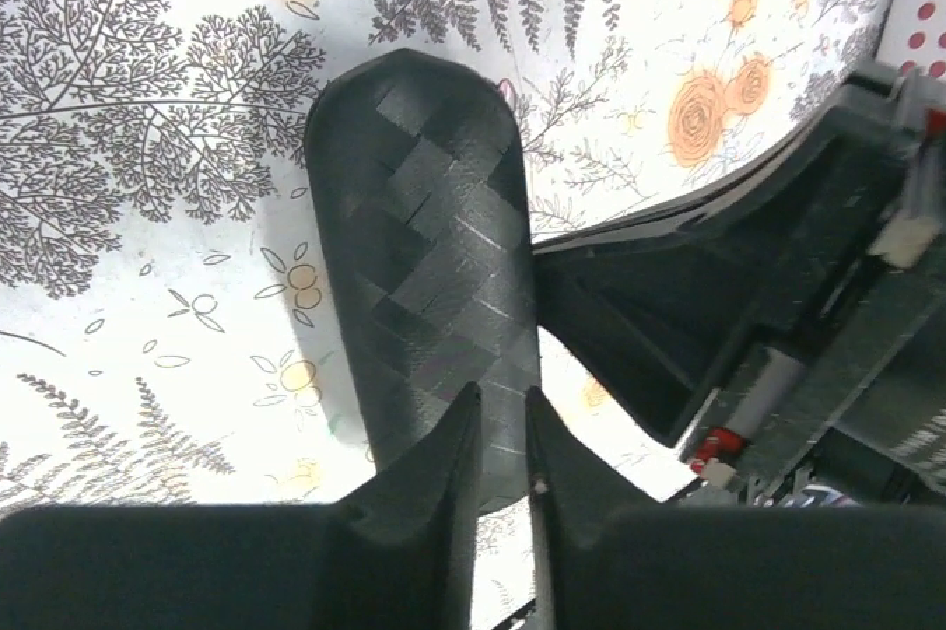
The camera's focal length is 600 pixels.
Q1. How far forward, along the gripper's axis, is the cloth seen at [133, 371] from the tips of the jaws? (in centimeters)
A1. 2.4

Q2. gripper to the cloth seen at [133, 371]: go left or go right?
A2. left

